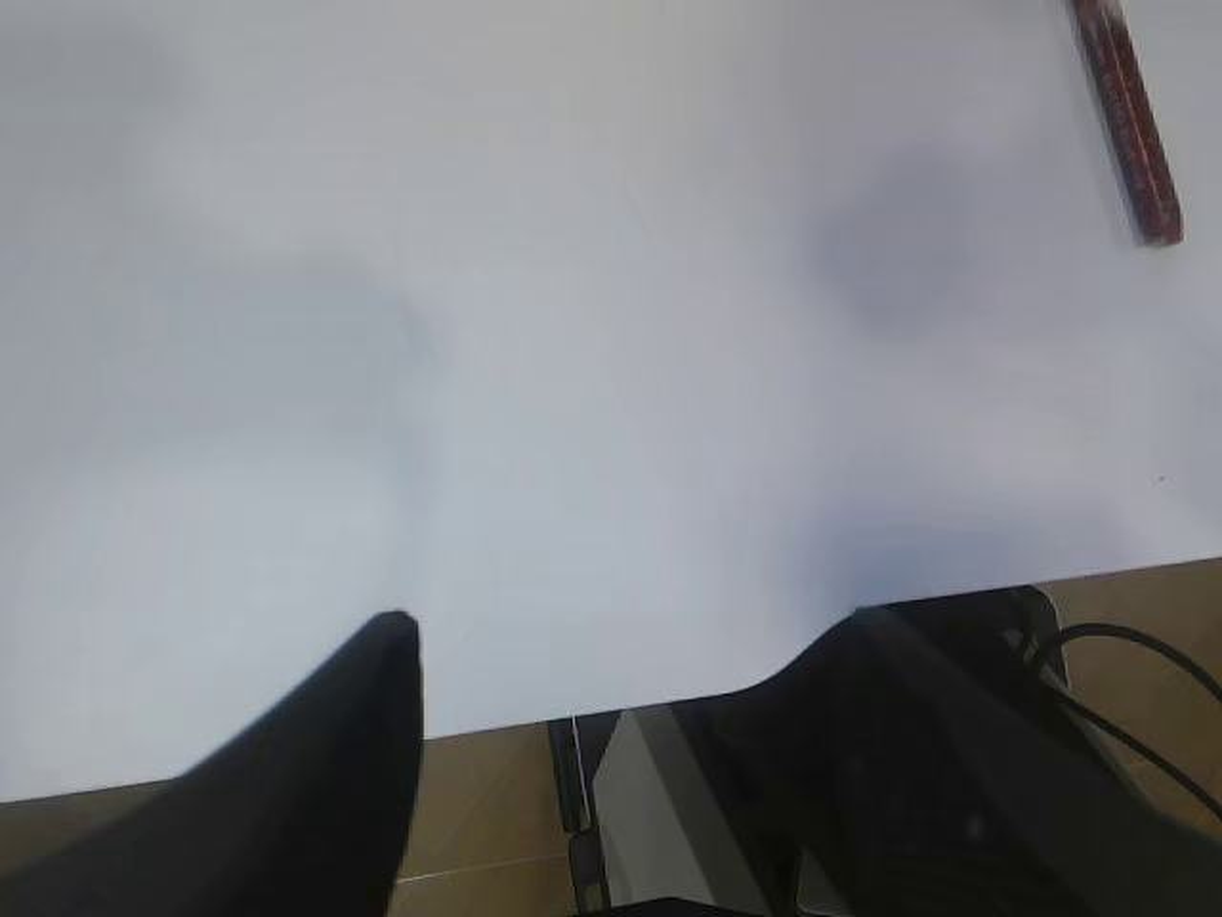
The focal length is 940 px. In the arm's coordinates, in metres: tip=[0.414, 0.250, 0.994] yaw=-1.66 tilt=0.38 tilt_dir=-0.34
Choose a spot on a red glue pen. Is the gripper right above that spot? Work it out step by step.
Red glue pen: at (1125, 115)
Going straight down, the gripper lands at: (559, 511)
Offset right in the image ≈ 0.212 m
Offset up in the image ≈ 0.152 m
Image right, in the arm's axes = (cos(yaw), sin(yaw)) = (cos(-1.66), sin(-1.66)) = (-0.089, -0.996)
Image up, in the arm's axes = (-sin(yaw), cos(yaw)) = (0.996, -0.089)
Move = offset right * image right + offset up * image up = 0.212 * (-0.089, -0.996) + 0.152 * (0.996, -0.089) = (0.133, -0.225) m
Target = tip + move = (0.414, 0.250) + (0.133, -0.225) = (0.547, 0.025) m
Distance to move = sqrt(0.133^2 + (-0.225)^2) = 0.261 m
Lined up (within 0.02 m)? 0.261 >= 0.02, so no
